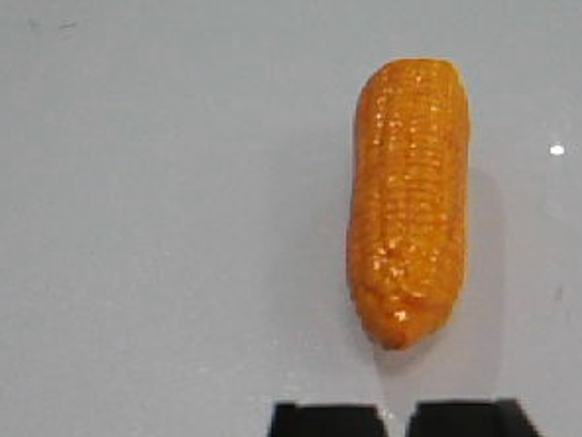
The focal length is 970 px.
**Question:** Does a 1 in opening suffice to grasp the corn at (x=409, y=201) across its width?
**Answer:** no

